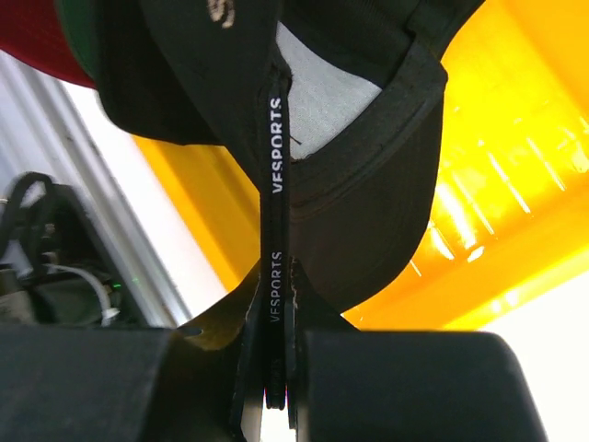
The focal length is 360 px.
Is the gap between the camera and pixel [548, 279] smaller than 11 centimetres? nope
